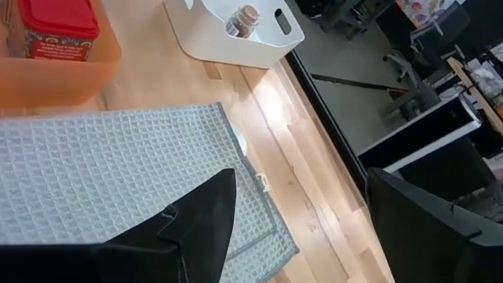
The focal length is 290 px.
Of the orange bin at (35, 82) and the white bin at (198, 13), the one the claw is nearest to is the orange bin.
